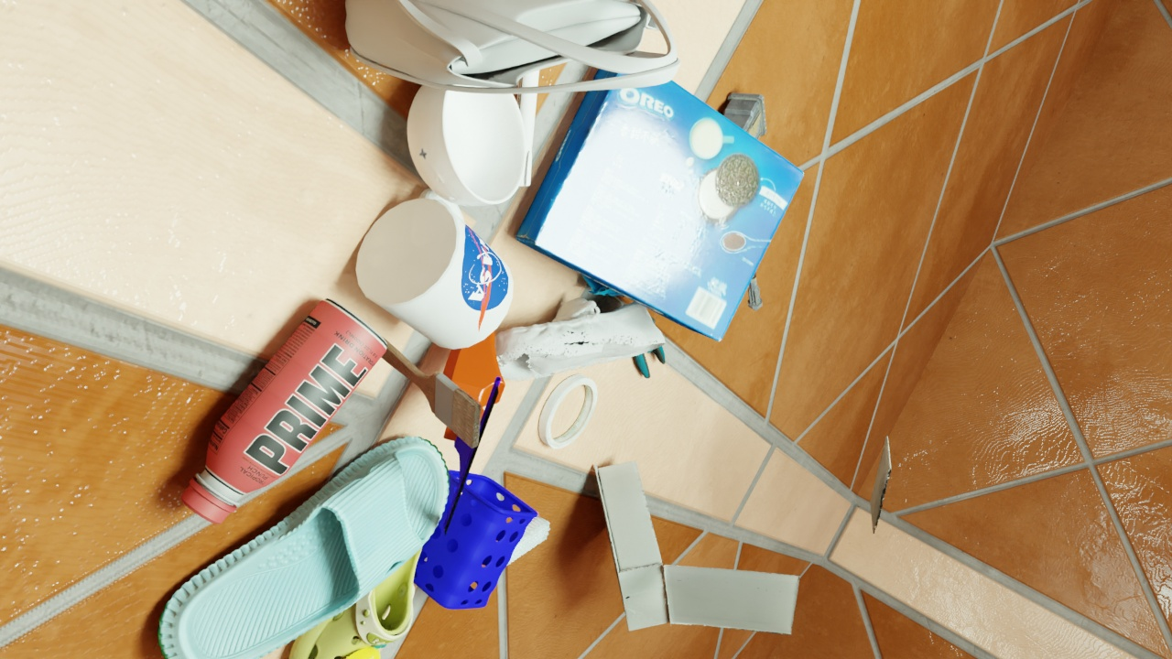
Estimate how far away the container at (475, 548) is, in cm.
86.9
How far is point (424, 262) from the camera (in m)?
0.630
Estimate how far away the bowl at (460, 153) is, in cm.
64.2
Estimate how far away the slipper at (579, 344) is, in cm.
89.2
